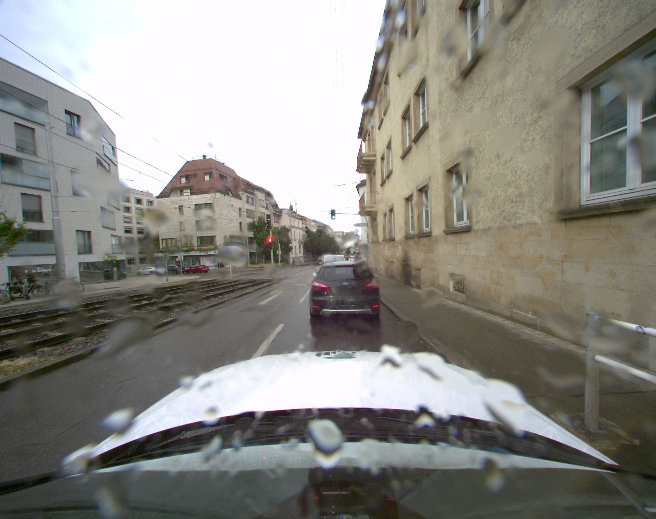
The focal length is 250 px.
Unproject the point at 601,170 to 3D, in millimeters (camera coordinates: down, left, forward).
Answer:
(-1320, -4105, 3747)

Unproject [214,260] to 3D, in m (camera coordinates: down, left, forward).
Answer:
(0.55, 23.09, 47.88)

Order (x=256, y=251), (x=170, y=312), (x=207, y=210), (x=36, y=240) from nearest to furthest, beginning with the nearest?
(x=170, y=312), (x=36, y=240), (x=207, y=210), (x=256, y=251)

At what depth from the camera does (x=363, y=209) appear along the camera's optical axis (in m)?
19.6

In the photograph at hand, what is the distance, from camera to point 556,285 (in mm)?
3854

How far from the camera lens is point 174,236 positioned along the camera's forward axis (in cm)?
4922

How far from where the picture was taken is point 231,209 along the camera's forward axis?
2000 inches

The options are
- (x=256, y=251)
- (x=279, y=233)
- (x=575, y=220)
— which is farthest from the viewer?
(x=279, y=233)

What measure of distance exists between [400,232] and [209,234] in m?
44.5

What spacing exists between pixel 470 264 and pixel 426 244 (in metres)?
3.03

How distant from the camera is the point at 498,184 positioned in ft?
16.7

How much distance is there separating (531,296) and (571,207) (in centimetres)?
158

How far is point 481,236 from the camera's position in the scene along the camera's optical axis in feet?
18.9

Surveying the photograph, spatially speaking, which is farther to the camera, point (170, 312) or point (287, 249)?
point (287, 249)

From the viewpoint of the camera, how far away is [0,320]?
25.3 feet

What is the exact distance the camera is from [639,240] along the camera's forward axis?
2792 millimetres

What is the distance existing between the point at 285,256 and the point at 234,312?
66.6 metres

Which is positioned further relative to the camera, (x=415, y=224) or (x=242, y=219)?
(x=242, y=219)

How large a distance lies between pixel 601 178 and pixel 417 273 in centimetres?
709

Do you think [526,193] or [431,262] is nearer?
[526,193]

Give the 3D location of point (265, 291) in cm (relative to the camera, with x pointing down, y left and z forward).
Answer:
(166, 333, 1225)

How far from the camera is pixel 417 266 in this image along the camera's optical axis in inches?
403

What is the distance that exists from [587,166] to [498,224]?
64.2 inches
